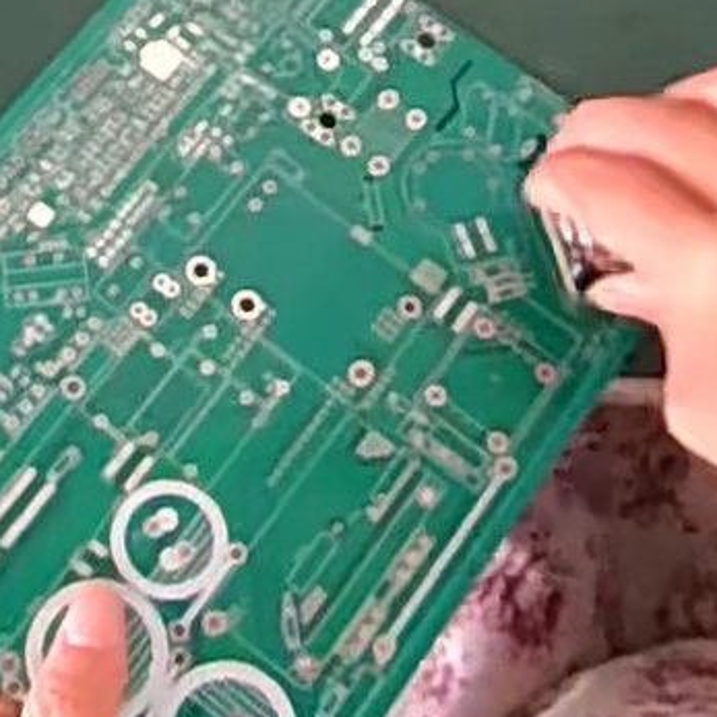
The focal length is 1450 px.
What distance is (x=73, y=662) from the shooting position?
0.350 m

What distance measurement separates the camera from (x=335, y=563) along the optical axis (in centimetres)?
38.3

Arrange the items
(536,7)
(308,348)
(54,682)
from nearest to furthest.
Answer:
(54,682)
(308,348)
(536,7)

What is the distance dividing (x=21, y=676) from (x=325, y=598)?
0.079m

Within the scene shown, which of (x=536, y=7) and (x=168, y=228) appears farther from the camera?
(x=536, y=7)

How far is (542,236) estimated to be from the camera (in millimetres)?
413

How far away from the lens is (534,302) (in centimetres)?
41.1

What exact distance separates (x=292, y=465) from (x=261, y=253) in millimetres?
59

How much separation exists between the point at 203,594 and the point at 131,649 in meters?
0.023

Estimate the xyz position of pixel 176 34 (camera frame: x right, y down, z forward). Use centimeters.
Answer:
(-5.2, -9.4, 41.2)

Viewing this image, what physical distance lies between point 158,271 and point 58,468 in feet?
0.196

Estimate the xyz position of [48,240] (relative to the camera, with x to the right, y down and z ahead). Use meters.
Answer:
(-0.084, -0.032, 0.389)

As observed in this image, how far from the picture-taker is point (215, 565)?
1.236ft

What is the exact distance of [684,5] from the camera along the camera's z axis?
0.443 meters

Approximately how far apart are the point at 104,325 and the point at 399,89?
112 mm

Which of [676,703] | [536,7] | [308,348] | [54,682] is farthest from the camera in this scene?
[676,703]

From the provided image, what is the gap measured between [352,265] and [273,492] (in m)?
0.067

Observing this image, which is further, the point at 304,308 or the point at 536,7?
the point at 536,7

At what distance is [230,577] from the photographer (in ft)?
1.236

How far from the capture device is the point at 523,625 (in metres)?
0.527

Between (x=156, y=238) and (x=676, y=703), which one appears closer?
(x=156, y=238)

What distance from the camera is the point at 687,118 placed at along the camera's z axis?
0.367m

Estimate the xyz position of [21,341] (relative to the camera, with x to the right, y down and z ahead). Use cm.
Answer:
(-9.0, -0.4, 38.2)
